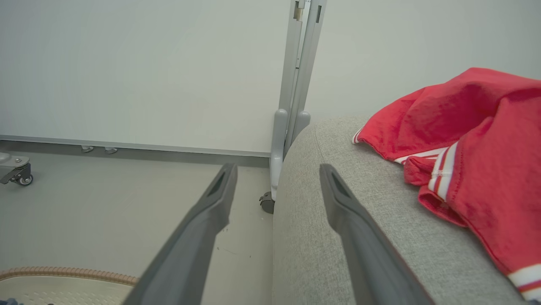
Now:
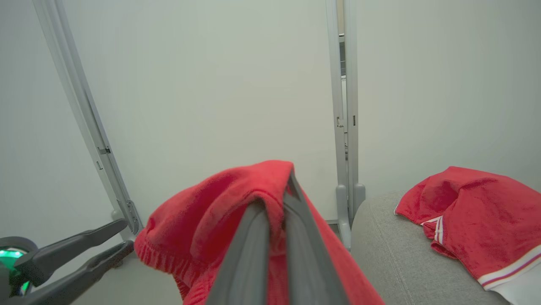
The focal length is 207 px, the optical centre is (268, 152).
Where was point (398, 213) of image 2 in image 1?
[360, 140]
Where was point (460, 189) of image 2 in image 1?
[502, 100]
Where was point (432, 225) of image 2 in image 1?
[423, 162]
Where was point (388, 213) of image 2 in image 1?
[342, 140]
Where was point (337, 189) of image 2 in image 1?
[276, 114]
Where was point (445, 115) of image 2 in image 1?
[427, 38]
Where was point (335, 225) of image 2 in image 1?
[266, 159]
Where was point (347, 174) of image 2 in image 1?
[293, 92]
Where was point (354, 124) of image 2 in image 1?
[317, 21]
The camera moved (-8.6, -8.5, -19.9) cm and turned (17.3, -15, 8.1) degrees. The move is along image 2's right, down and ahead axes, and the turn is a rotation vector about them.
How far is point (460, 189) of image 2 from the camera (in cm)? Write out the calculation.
In image 1: (502, 100)
Lens distortion: too large to triangulate
Estimated depth ≈ 30.6 cm
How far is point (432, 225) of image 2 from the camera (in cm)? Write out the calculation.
In image 1: (423, 162)
Lens distortion: small
Corrected for the turn = (423, 162) rotated by (-17.3, 15, -8.1) degrees = (550, 205)
Shift in x = 550 − 432 = 118 px
Pixels from centre = 550 − 268 = 282 px
Depth = (focal length × move right − pixels from centre × move ahead) / shift = (207 × (-8.6) − 282 × (-19.9)) / 118 = (-1780.2 − (-5611.8)) / 118 = 3831.6 / 118 = 32.5 cm
